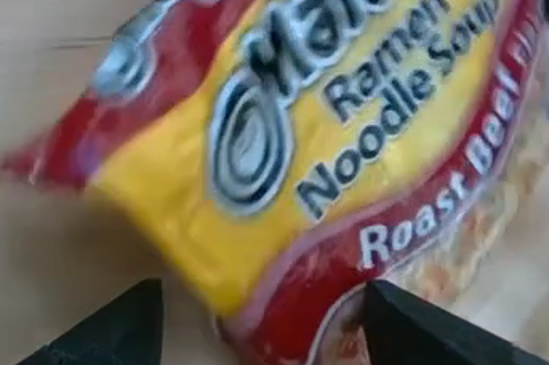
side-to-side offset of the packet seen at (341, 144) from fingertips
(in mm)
For the fingers to line up with the packet seen at (341, 144), the hand should shift 13 millimeters right.
